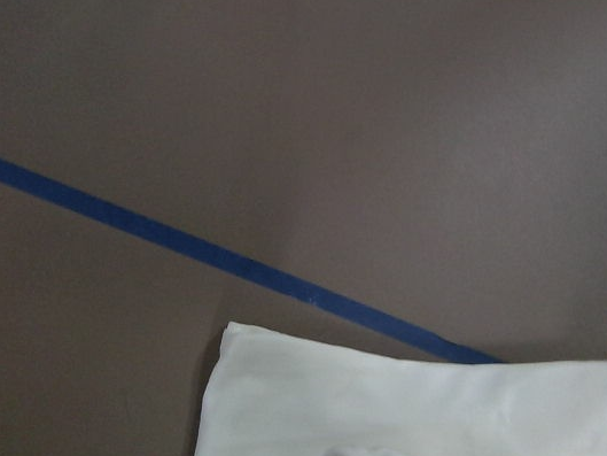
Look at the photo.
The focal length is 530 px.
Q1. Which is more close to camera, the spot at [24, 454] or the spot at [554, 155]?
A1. the spot at [24, 454]

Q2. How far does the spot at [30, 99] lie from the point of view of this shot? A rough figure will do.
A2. roughly 10 inches

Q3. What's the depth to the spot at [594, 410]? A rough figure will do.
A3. roughly 10 inches

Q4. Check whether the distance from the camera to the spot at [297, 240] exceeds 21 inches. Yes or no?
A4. no

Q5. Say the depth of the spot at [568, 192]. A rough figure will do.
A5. roughly 12 inches

